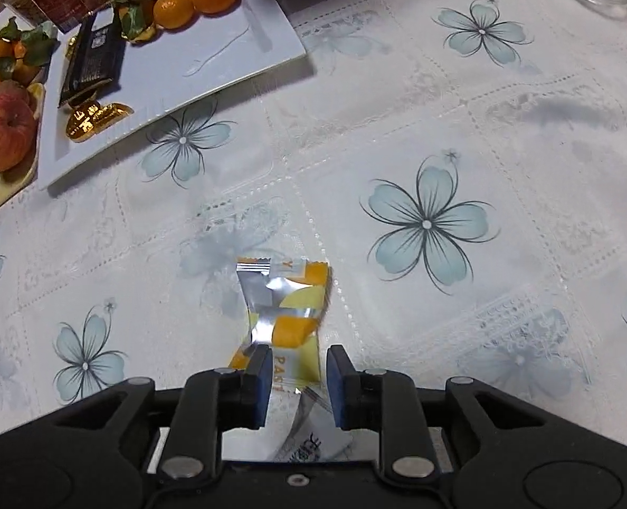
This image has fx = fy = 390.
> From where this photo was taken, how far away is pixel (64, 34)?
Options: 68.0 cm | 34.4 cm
34.4 cm
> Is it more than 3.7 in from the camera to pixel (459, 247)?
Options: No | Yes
Yes
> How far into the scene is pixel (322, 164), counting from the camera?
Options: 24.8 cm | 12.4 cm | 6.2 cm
24.8 cm
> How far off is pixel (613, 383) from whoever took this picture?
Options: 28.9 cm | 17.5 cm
17.5 cm
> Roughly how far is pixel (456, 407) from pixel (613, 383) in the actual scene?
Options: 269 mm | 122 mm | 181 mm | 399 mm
181 mm
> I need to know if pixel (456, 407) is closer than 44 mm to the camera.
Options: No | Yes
No
